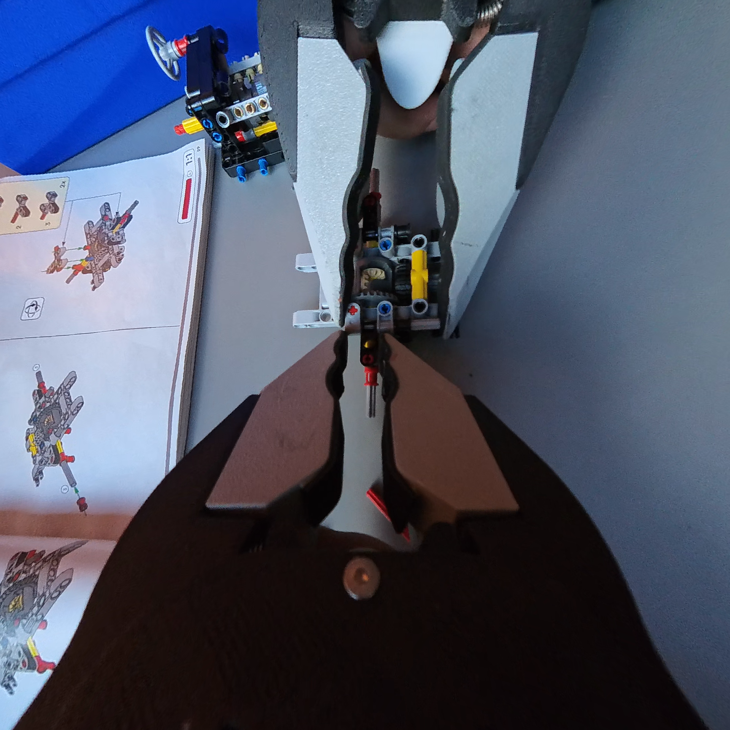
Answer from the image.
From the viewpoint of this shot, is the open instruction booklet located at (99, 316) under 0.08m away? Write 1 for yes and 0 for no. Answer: 0
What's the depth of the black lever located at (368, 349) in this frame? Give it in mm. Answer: 145mm
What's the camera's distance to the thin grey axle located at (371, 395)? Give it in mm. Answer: 148mm
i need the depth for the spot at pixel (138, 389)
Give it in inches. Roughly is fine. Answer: 7in
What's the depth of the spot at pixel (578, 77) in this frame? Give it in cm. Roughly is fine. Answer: 18cm
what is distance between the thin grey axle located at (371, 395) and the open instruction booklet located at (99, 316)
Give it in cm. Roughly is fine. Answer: 19cm
